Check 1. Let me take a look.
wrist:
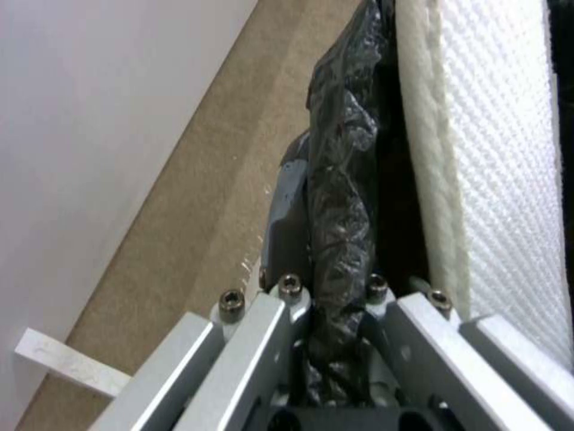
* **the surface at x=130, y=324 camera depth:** 48 centimeters
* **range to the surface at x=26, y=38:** 28 centimeters
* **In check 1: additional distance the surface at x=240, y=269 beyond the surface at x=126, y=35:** 15 centimeters
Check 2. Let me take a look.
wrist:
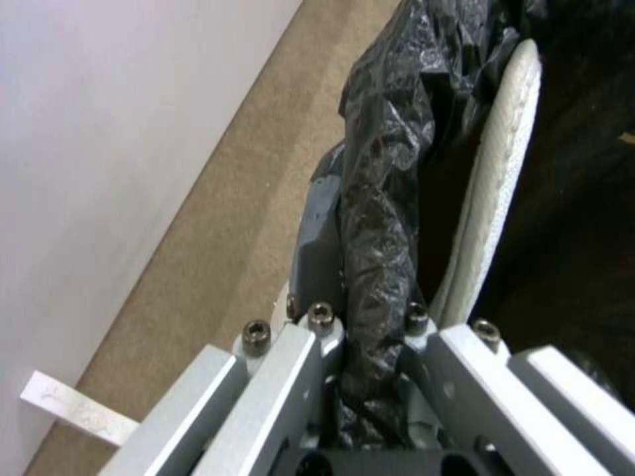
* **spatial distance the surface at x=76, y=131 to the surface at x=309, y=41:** 68 centimeters
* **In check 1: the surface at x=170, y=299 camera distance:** 51 centimeters
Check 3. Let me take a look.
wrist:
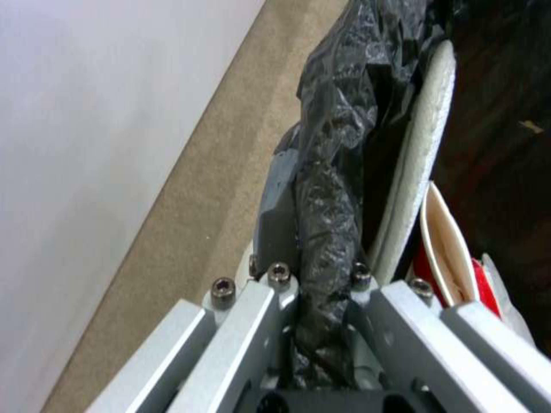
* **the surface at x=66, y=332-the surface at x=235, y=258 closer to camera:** the surface at x=66, y=332
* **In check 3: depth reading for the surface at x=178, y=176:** 61 centimeters
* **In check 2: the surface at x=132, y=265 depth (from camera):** 50 centimeters
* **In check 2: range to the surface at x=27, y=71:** 27 centimeters
